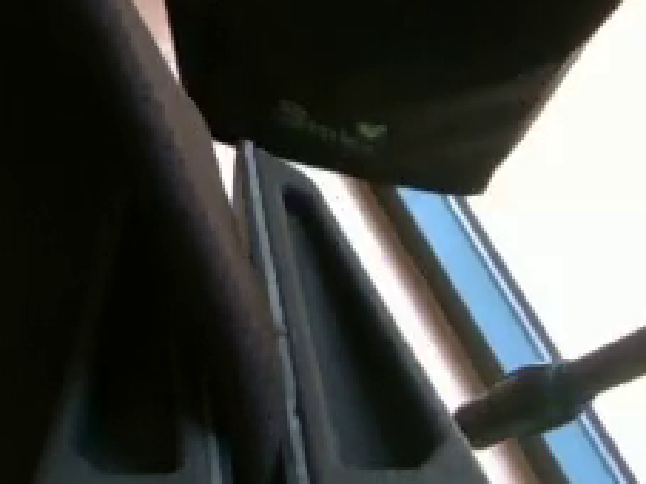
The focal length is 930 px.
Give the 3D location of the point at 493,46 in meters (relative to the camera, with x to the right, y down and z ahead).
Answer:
(0.101, -0.119, 0.581)

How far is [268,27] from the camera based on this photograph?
60.6cm

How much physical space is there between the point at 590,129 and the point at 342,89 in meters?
0.91

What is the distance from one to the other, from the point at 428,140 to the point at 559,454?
82.0 centimetres

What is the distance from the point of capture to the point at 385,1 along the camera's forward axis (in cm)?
57.2

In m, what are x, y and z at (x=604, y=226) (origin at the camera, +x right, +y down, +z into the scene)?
(0.409, -0.025, 1.460)

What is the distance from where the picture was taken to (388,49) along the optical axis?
0.59 metres

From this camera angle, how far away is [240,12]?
60.4cm

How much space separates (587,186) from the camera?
4.841 feet

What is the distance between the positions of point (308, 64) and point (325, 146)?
0.274ft

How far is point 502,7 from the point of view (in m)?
0.57

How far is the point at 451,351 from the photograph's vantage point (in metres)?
1.45

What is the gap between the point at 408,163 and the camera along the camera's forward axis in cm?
69.3

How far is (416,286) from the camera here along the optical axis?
4.835 feet

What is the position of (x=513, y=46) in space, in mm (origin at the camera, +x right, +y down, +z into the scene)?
(112, -118, 581)
